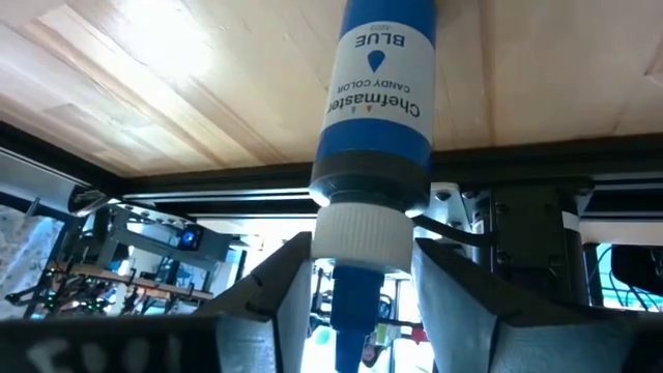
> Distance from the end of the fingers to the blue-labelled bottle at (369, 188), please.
The gap is 2.6 cm.
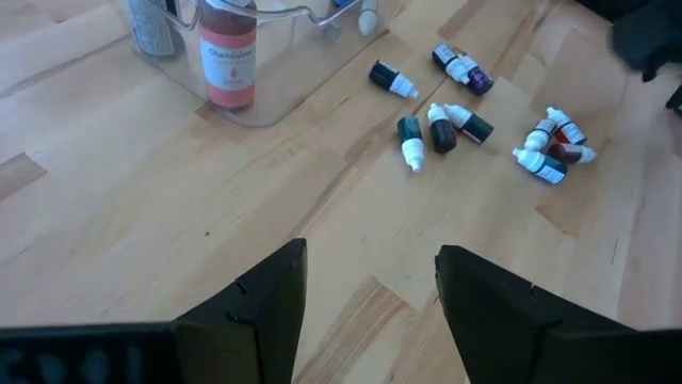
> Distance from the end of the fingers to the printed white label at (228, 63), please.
The gap is 18.2 cm.
